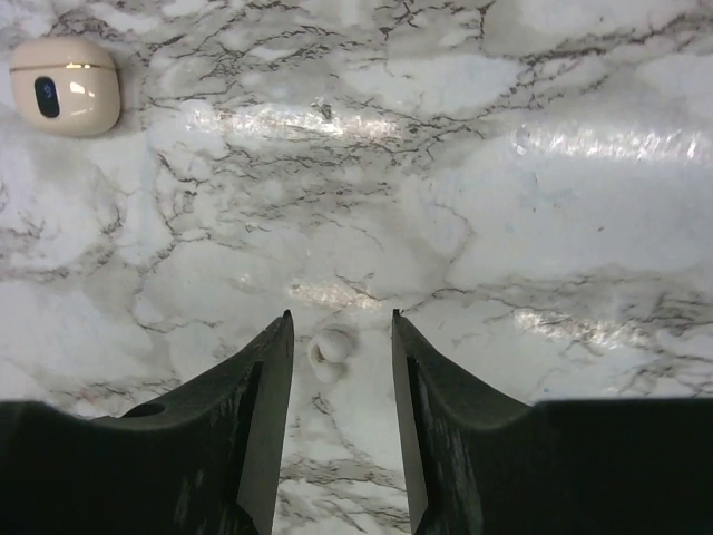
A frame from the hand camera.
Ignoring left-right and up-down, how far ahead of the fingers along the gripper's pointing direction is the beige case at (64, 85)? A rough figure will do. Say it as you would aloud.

one hundred nineteen millimetres

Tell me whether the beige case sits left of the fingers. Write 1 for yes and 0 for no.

1

